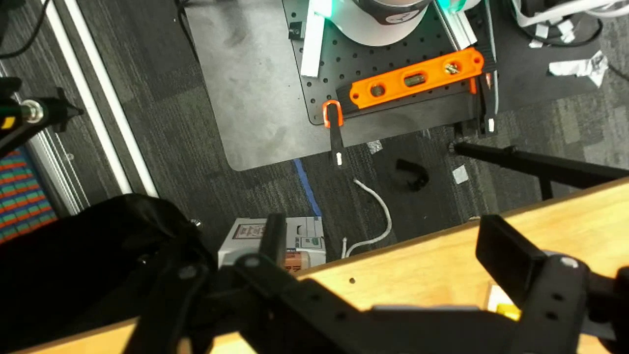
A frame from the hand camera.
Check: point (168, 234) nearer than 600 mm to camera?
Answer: no
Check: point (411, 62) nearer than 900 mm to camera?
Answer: yes
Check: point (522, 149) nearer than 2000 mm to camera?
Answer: yes
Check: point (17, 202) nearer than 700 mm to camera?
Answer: no
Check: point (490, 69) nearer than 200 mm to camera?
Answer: no
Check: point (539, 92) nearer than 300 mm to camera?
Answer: no
